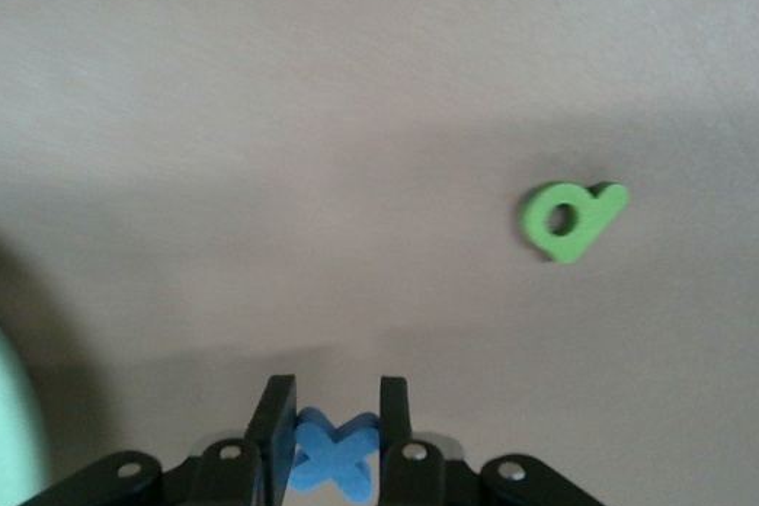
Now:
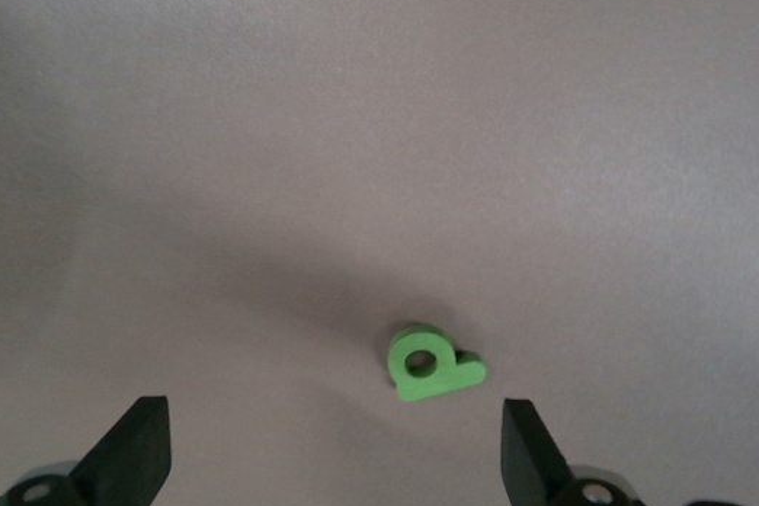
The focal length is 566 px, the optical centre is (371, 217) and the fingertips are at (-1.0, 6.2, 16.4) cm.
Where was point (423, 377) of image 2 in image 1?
[571, 230]
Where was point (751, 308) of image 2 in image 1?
out of view
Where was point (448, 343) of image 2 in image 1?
[577, 186]
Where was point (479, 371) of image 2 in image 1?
[620, 193]
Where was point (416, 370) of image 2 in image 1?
[561, 229]
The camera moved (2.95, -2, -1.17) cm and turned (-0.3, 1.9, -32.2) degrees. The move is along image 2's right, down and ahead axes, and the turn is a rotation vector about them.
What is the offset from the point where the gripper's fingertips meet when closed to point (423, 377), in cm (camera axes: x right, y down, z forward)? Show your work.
Same point in image 1: (571, 230)
Lens distortion: small
Without the rotation = (571, 230) rotated by (0.3, -1.9, 32.2) degrees = (515, 325)
Shift in x = 515 - 423 = 92 px
Pixels from centre = 515 - 371 = 144 px
Depth = (focal length * move right - pixels from centre * move ahead) / shift = (566 * 2.95 - 144 * (-1.17)) / 92 = (1669.7 - (-168.48)) / 92 = 1838.18 / 92 = 20.0 cm
Right of the camera = (x - centre x) * depth / focal length = (423 - 371) * 20.0 / 566 = 1.8 cm
Down from the camera = (y - centre y) * depth / focal length = (377 - 217) * 20.0 / 566 = 5.7 cm
Offset = (right, down, depth) - fingertips = (1.8, 5.7, 20.0) - (-1.0, 6.2, 16.4) = (2.8, -0.5, 3.6) cm
Between the fingers? no
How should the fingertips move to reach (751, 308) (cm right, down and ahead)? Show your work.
Same point in image 1: out of view, so can't triangulate
Depth: about 19.6 cm
Right of the camera = (x - centre x) * depth / focal length = (751 - 371) * 19.6 / 566 = 13.2 cm
Down from the camera = (y - centre y) * depth / focal length = (308 - 217) * 19.6 / 566 = 3.2 cm
Offset = (right, down, depth) - fingertips = (13.2, 3.2, 19.6) - (-1.0, 6.2, 16.4) = (14.2, -3.0, 3.2) cm
Between the fingers? no
